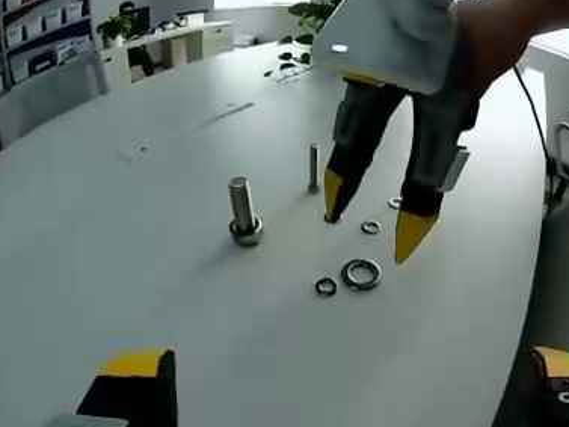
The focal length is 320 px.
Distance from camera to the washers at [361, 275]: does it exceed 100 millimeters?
yes
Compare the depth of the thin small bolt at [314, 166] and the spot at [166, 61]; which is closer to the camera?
the thin small bolt at [314, 166]
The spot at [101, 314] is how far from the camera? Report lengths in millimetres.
258 millimeters
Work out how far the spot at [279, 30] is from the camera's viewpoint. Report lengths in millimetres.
3496 millimeters
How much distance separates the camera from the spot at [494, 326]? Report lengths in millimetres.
215 millimeters
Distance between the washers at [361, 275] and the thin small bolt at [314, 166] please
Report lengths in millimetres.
143 millimeters
